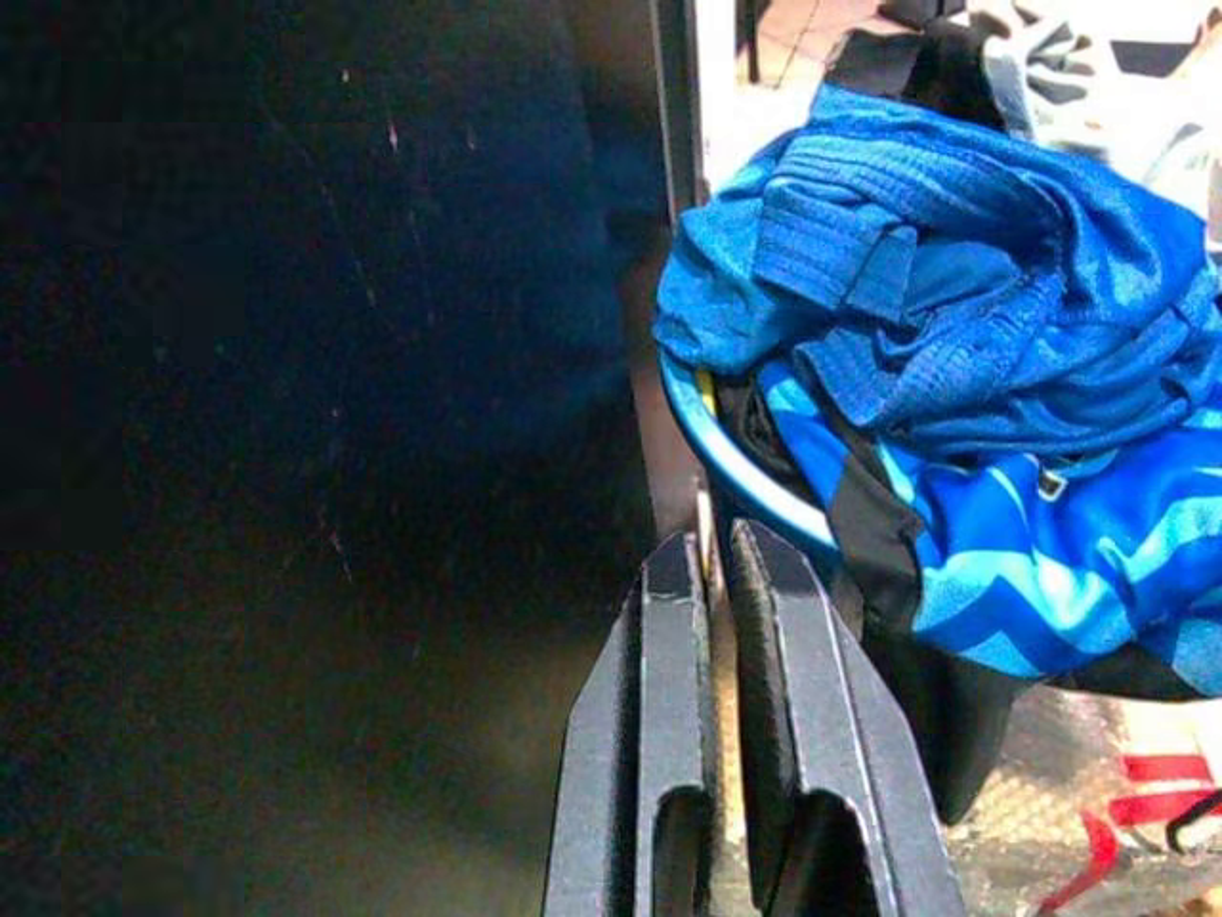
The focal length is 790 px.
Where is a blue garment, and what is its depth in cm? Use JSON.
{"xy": [974, 285], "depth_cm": 34.4}
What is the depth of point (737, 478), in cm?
36.1
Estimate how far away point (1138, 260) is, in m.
0.308
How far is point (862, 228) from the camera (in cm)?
33.4
